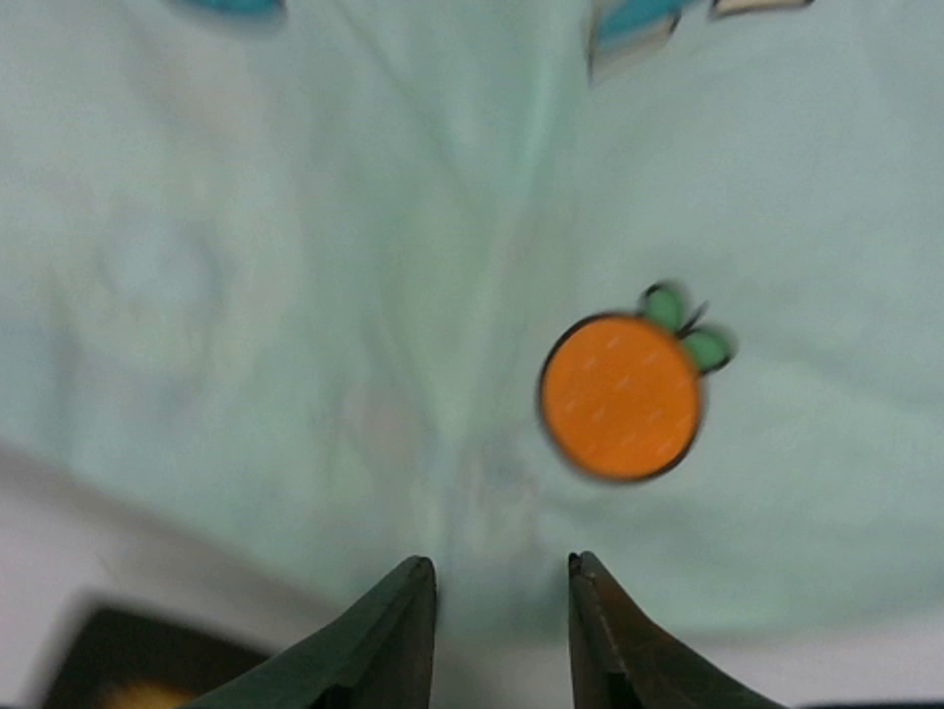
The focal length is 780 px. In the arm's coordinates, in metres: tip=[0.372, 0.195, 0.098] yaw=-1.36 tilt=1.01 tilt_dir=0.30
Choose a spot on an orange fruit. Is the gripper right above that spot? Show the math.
Orange fruit: at (621, 397)
Going straight down, the gripper lands at: (545, 572)
Error right in the picture ≈ 0.021 m
Error up in the picture ≈ 0.048 m
Picture right, in the arm's axes = (cos(yaw), sin(yaw)) = (cos(-1.36), sin(-1.36)) = (0.209, -0.978)
Picture up, in the arm's axes = (-sin(yaw), cos(yaw)) = (0.978, 0.209)
Move = error right × picture right + error up × picture up = 0.021 × (0.209, -0.978) + 0.048 × (0.978, 0.209) = (0.051, -0.011) m
Target = tip + move = (0.372, 0.195) + (0.051, -0.011) = (0.423, 0.184) m
Distance to move = √(0.051² + (-0.011)²) = 0.052 m
Lined up (within 0.02 m)? 0.052 ≥ 0.02, so no
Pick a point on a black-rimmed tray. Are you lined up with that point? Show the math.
Black-rimmed tray: at (101, 648)
Going straight down, the gripper lands at: (545, 572)
Error right in the picture ≈ -0.121 m
Error up in the picture ≈ -0.020 m
Picture right, in the arm's axes = (cos(yaw), sin(yaw)) = (cos(-1.36), sin(-1.36)) = (0.209, -0.978)
Picture up, in the arm's axes = (-sin(yaw), cos(yaw)) = (0.978, 0.209)
Move = error right × picture right + error up × picture up = -0.121 × (0.209, -0.978) + (-0.020) × (0.978, 0.209) = (-0.045, 0.114) m
Target = tip + move = (0.372, 0.195) + (-0.045, 0.114) = (0.327, 0.309) m
Distance to move = √((-0.045)² + 0.114²) = 0.123 m
Lined up (within 0.02 m)? 0.123 ≥ 0.02, so no
